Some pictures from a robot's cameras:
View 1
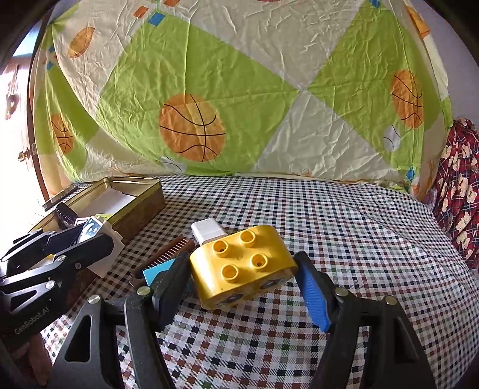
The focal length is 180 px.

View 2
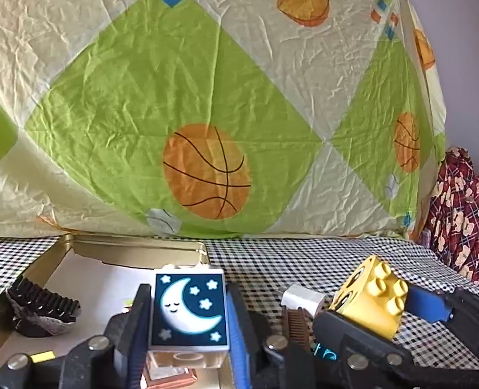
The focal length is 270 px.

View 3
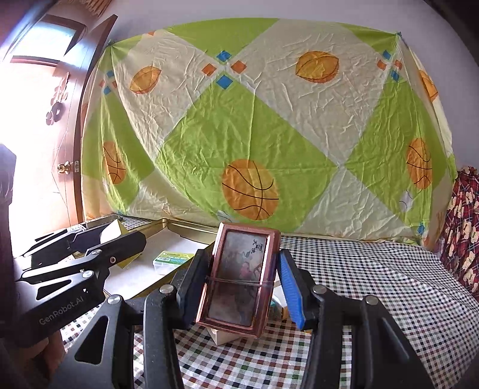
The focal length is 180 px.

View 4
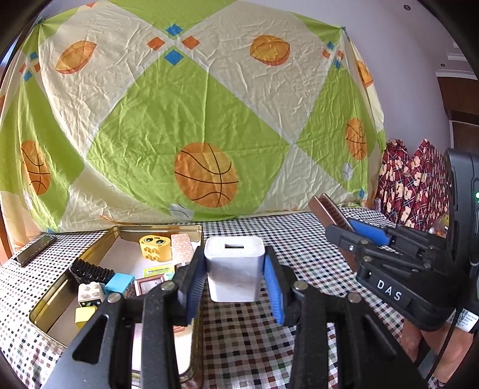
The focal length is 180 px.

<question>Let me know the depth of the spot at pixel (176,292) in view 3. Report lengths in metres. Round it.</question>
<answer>~0.07 metres</answer>
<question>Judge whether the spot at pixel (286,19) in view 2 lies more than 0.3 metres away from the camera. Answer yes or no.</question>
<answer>Yes</answer>
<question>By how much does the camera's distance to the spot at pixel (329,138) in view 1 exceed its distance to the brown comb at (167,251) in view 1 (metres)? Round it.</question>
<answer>~0.14 metres</answer>
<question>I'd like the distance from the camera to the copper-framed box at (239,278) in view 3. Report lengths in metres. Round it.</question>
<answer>~0.11 metres</answer>
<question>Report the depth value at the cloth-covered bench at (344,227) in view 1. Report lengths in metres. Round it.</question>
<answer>~0.26 metres</answer>
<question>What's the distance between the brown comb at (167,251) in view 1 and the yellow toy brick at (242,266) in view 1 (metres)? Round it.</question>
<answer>~0.15 metres</answer>
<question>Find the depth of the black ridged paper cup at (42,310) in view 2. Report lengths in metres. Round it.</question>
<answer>~0.17 metres</answer>
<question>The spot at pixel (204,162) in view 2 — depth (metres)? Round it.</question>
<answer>~0.44 metres</answer>
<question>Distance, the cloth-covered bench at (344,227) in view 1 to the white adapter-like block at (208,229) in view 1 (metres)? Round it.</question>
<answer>~0.21 metres</answer>
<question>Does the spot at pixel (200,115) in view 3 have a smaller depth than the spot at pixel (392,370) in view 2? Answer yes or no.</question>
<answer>No</answer>
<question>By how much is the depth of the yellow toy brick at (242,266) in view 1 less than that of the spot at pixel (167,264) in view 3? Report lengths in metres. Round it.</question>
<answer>0.19 metres</answer>
